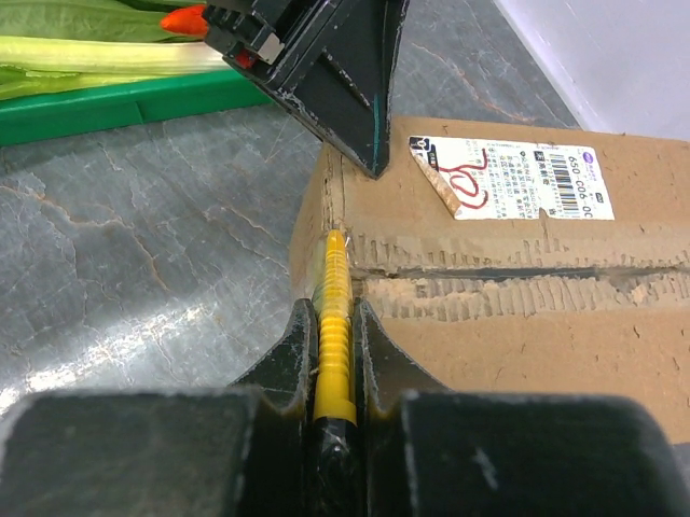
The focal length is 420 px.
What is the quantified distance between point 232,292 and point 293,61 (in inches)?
9.95

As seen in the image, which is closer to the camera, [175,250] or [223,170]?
[175,250]

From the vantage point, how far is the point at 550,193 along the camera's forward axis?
9.65 inches

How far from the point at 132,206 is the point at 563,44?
0.55m

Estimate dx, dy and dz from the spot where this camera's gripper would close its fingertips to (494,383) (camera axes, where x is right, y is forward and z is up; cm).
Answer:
(7.5, 5.3, -4.2)

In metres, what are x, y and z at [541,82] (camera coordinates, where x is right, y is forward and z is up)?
(0.254, 0.534, 0.226)

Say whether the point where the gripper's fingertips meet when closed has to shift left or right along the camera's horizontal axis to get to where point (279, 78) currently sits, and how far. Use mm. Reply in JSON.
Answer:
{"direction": "left", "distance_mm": 22}

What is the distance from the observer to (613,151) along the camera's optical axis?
26.8 cm

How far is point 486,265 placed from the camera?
221 mm

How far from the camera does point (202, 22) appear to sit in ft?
1.10

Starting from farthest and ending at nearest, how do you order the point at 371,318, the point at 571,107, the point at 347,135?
the point at 571,107 → the point at 347,135 → the point at 371,318

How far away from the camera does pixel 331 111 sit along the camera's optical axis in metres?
0.19

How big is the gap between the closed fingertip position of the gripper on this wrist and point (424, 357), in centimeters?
6.9

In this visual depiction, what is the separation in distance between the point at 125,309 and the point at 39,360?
0.233 ft

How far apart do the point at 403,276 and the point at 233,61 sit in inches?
5.00

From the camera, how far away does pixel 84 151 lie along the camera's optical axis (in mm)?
383

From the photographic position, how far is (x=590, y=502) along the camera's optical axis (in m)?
0.03

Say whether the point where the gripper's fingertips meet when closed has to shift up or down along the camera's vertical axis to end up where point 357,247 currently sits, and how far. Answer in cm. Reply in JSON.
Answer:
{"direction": "up", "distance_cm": 2.4}

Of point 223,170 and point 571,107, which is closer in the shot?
point 223,170

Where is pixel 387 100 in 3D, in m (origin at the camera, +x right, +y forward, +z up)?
(0.021, 0.198, 0.075)

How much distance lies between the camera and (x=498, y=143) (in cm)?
24.9

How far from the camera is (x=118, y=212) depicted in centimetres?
37.3

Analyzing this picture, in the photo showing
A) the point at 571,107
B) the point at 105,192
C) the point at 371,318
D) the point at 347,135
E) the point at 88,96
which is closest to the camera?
the point at 371,318

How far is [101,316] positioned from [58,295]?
0.04 metres

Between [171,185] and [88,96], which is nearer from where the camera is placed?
[88,96]

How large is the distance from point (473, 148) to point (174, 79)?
0.857 feet

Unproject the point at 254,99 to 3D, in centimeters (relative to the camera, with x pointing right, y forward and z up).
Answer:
(-8.8, 41.9, 15.9)
